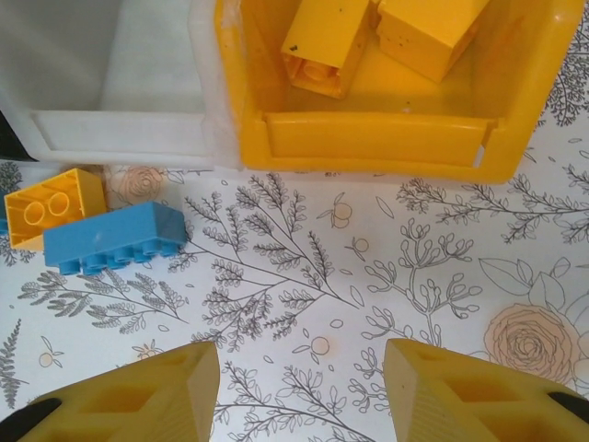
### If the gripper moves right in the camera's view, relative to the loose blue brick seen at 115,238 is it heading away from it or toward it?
away from it

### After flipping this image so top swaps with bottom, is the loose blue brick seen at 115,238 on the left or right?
left

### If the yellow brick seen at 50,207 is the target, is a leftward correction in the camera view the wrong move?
no

